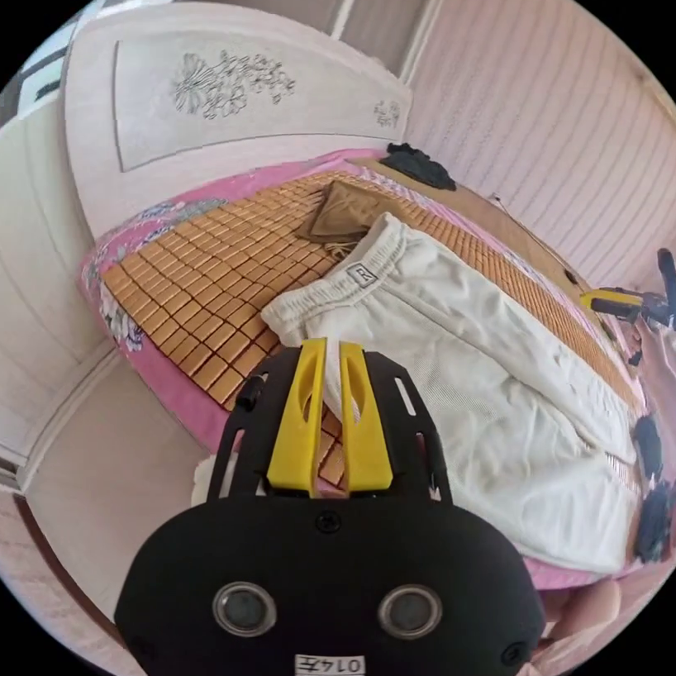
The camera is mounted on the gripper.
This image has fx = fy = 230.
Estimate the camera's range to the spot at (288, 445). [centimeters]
6.9 centimeters
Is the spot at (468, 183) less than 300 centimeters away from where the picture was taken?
yes
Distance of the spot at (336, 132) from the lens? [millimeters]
793 millimeters
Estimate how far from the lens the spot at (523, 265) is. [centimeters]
72.9 centimeters
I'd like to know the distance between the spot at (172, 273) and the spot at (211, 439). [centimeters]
25.5 centimeters
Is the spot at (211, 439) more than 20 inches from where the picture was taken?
no
